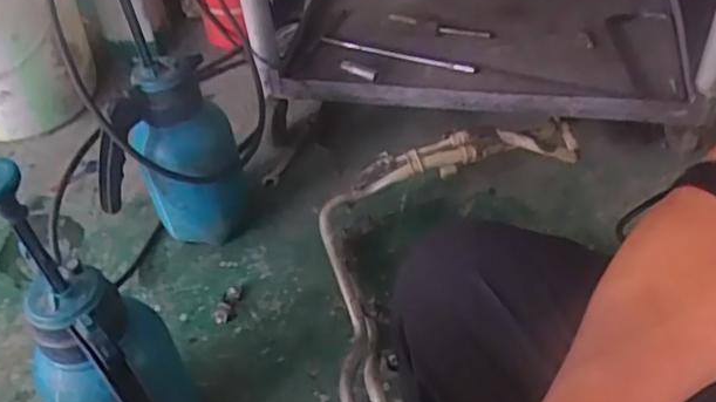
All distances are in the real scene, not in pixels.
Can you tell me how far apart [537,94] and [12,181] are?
76.6 cm

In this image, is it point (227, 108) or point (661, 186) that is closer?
point (661, 186)

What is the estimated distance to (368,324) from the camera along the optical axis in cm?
89.6

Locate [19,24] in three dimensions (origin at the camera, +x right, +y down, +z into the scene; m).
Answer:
(-0.480, -0.253, 1.017)

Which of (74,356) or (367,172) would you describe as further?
(367,172)

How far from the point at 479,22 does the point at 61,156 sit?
73.5 cm

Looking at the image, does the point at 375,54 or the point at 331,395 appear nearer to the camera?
the point at 331,395

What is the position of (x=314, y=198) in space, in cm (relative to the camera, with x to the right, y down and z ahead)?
(-6.6, -0.5, 110.9)

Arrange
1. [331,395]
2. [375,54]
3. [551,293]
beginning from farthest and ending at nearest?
[375,54] > [331,395] > [551,293]

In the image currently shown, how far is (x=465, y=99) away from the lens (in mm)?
1093

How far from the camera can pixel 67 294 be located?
2.082 feet

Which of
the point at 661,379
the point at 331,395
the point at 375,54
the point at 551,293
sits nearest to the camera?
the point at 661,379

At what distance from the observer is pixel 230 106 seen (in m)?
1.28

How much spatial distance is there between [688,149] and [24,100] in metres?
1.03

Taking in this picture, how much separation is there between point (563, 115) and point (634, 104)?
0.351 ft

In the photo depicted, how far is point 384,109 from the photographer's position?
3.640ft

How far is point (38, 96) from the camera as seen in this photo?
1134mm

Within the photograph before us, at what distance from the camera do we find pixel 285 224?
1067mm

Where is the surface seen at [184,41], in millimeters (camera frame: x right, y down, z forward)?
(-322, -299, 1325)

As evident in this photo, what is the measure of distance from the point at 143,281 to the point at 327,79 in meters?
0.40

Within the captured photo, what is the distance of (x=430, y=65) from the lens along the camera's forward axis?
1092 mm

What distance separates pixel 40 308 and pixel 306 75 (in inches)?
22.72

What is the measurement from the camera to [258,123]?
1.21m
